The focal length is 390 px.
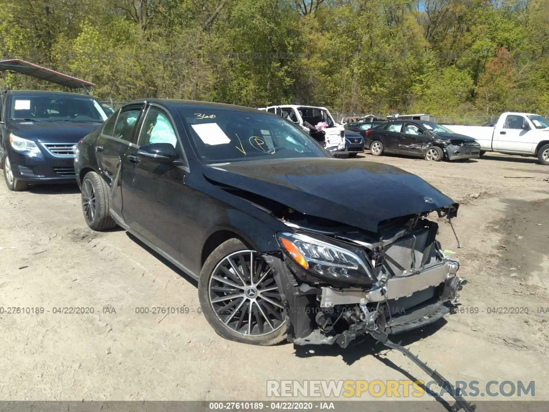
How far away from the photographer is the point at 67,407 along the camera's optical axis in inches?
92.5

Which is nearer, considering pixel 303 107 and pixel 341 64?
pixel 303 107

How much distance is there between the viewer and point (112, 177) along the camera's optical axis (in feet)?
15.2

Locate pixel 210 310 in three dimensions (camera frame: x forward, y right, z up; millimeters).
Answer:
(3039, -502, -814)

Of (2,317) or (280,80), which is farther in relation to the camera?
(280,80)

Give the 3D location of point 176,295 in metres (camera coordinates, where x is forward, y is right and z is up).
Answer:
(3.69, -0.92, -0.85)

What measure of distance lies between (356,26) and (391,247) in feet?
133

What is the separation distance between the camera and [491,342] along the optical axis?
3.16 metres

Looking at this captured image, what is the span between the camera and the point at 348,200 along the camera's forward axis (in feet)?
8.73

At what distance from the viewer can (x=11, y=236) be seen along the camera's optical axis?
5.04 meters

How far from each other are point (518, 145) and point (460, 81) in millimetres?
30851

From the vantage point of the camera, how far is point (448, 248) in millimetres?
5273

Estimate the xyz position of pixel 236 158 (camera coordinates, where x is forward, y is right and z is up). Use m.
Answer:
(3.49, -0.34, 0.42)

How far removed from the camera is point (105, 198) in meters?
4.88

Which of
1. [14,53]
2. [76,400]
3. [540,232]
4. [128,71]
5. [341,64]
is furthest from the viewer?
[341,64]

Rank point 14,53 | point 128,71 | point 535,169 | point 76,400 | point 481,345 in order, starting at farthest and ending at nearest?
point 14,53
point 128,71
point 535,169
point 481,345
point 76,400

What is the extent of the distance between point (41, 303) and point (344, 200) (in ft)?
9.34

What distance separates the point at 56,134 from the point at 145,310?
496 cm

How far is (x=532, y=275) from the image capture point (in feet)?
14.8

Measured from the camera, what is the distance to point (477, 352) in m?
3.02

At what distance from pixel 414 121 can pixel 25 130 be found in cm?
1411

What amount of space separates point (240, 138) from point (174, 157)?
71 cm

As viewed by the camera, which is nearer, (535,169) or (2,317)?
(2,317)
